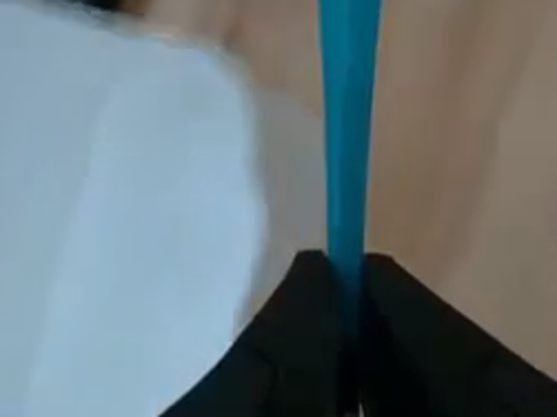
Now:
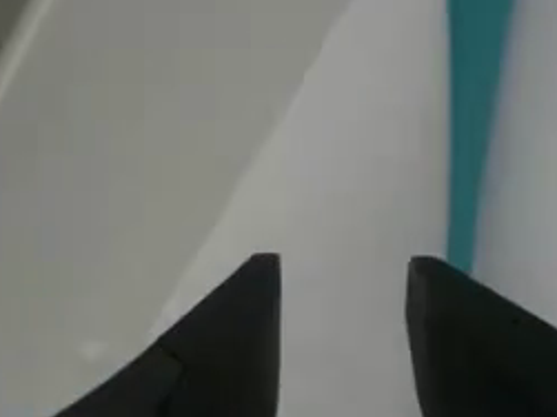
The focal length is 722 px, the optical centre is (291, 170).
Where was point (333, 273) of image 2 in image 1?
[103, 335]
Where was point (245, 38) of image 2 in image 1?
[18, 221]
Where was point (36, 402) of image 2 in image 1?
out of view
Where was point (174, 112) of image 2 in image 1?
out of view
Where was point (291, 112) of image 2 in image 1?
[69, 247]
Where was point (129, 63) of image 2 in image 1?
out of view
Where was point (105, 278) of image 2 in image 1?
out of view
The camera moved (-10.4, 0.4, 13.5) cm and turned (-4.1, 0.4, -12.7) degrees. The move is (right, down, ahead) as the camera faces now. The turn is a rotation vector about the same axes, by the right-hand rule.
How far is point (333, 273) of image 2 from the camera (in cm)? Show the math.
In image 1: (103, 335)
Lens distortion: small
With the camera's turn undone = (103, 335) rotated by (4.1, -0.4, 12.7) degrees = (74, 237)
Shift in x = 74 - 333 = -259 px
Pixels from centre = 74 - 291 = -217 px
Depth = (focal length * move right - pixels from centre * move ahead) / shift = (722 * (-10.4) - (-217) * 13.5) / (-259) = (-7508.8 - (-2929.5)) / (-259) = -4579.3 / (-259) = 17.7 cm
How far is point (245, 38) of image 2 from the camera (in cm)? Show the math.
In image 1: (18, 221)
Lens distortion: small
With the camera's turn undone = (18, 221) rotated by (4.1, -0.4, 12.7) degrees = (13, 108)
Shift in x = 13 - 245 = -232 px
Pixels from centre = 13 - 291 = -278 px
Depth = (focal length * move right - pixels from centre * move ahead) / shift = (722 * (-10.4) - (-278) * 13.5) / (-232) = (-7508.8 - (-3753)) / (-232) = -3755.8 / (-232) = 16.2 cm
